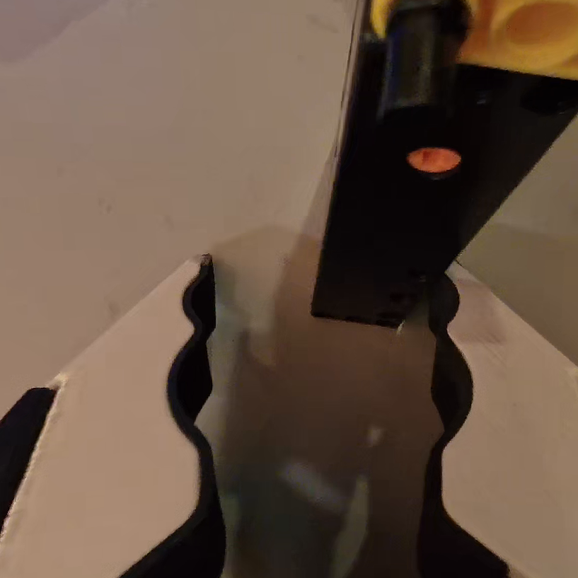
Range to the tall black block at (412, 183), in inches? Tell me briefly.
=> The tall black block at (412, 183) sits 3.2 inches from the camera.
Range to the surface at (505, 128), in inches? Tell me briefly.
=> The surface at (505, 128) sits 2.6 inches from the camera.
Range to the surface at (268, 498), in inches? Tell me briefly.
=> The surface at (268, 498) sits 5.5 inches from the camera.
Range to the surface at (94, 488), in inches? Tell me briefly.
=> The surface at (94, 488) sits 3.0 inches from the camera.
Range to the surface at (541, 237), in inches? Tell me briefly.
=> The surface at (541, 237) sits 6.3 inches from the camera.
